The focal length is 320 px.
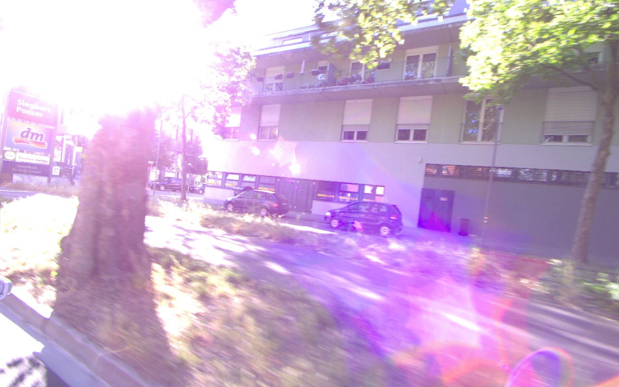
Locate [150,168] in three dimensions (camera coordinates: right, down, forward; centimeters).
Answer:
(-202, -41, 399)

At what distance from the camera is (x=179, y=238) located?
6.85 meters

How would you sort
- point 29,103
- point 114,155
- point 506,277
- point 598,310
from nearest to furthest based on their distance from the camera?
point 114,155, point 598,310, point 506,277, point 29,103

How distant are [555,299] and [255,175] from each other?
74.5 feet

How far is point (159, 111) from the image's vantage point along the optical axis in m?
4.02

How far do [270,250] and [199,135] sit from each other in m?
45.3

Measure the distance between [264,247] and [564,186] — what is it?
1614cm

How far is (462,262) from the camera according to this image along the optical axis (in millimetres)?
6702

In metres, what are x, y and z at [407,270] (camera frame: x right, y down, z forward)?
(1.88, 1.28, 6.21)

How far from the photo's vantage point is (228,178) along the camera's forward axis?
27889mm

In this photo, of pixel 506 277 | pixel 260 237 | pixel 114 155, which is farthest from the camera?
pixel 260 237

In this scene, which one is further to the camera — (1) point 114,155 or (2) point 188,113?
(2) point 188,113

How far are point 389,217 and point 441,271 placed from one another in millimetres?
8117

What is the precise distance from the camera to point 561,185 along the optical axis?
15.7 metres

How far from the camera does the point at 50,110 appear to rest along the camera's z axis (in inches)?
704

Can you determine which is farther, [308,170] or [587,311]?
[308,170]

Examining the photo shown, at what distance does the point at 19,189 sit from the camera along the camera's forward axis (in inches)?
600

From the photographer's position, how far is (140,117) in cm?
374

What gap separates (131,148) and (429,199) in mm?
17647

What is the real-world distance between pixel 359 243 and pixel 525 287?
4.06m

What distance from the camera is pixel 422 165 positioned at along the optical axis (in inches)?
754

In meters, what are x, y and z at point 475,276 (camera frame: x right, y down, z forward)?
(3.12, 1.36, 6.04)

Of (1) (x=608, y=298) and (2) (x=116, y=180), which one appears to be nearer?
(2) (x=116, y=180)
